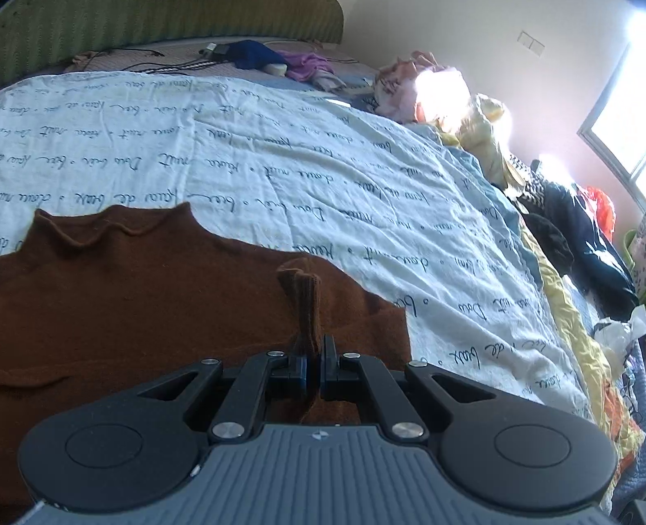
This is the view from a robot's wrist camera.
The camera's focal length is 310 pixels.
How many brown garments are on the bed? Just one
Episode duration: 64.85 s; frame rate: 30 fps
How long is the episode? The episode lasts 64.85 s.
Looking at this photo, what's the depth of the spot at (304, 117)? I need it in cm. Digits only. 48.7
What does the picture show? A black gripper is at a brown garment lying on a bed with a pale sheet covered in printed writing, with piles of clothes and a bright window beyond.
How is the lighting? It is bright daylight, with the window area overexposed.
